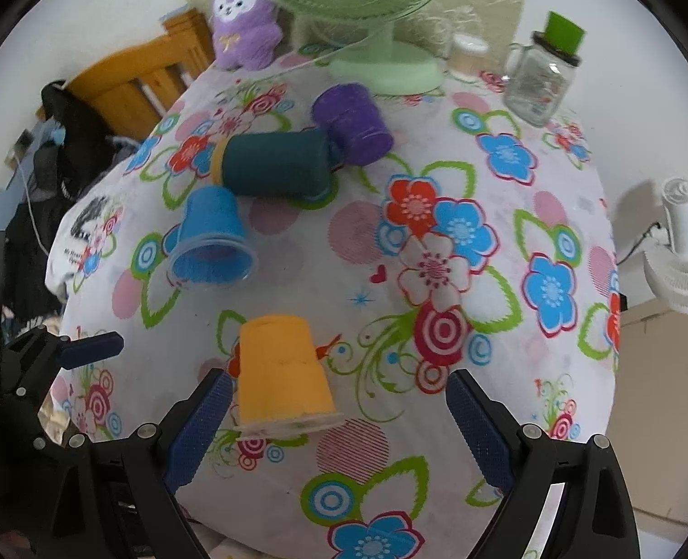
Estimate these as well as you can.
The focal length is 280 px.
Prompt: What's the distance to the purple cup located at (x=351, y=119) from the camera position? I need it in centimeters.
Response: Approx. 23.6 cm

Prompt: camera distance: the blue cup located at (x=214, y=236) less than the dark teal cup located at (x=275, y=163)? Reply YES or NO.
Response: YES

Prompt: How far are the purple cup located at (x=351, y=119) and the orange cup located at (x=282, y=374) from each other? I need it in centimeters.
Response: Approx. 22.7 cm

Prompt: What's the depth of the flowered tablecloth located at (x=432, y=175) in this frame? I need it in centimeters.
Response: Approx. 27.3 cm

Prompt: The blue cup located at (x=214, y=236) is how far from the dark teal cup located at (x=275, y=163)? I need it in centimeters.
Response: Approx. 9.0 cm

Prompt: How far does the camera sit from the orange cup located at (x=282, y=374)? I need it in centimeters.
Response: Approx. 16.1 cm

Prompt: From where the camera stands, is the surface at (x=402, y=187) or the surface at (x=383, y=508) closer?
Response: The surface at (x=383, y=508)

